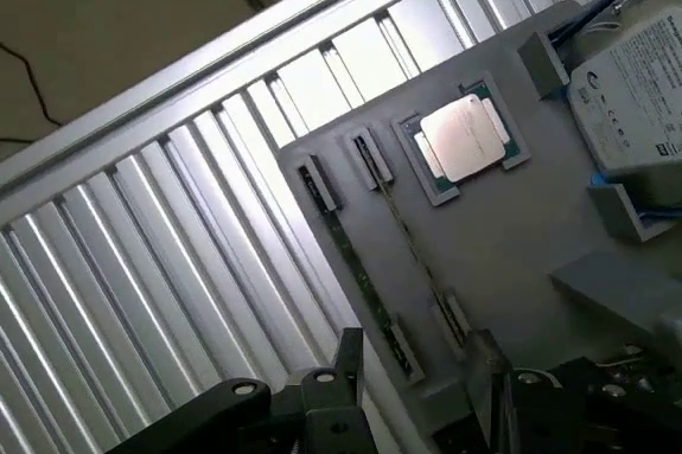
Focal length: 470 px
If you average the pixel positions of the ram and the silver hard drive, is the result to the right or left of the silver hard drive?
left
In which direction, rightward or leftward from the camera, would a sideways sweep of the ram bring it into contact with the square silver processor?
rightward
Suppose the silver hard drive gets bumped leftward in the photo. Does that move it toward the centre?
yes
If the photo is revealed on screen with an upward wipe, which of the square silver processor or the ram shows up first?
the ram
